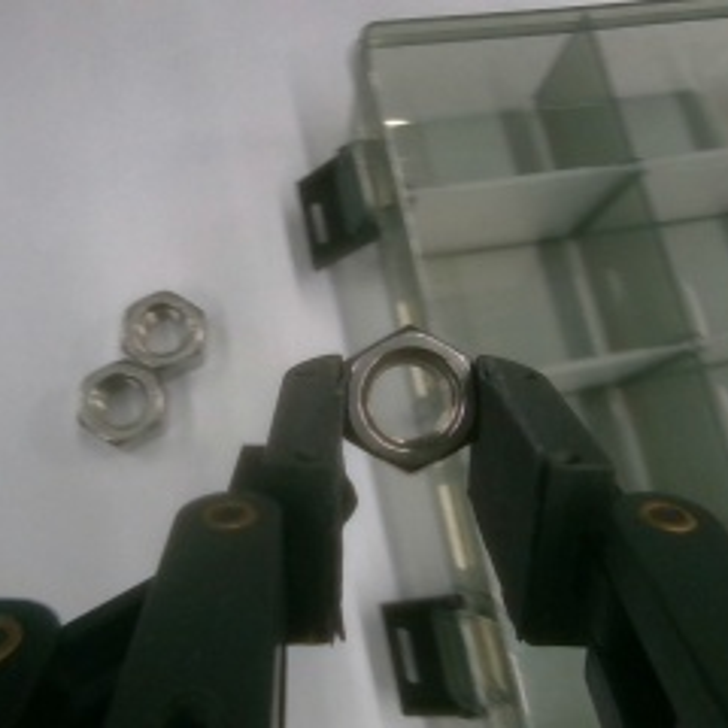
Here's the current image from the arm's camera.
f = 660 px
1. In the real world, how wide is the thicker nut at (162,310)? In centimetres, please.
roughly 2.1 cm
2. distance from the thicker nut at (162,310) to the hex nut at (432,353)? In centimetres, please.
roughly 10.7 cm
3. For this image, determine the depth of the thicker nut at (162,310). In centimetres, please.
roughly 18.0 cm
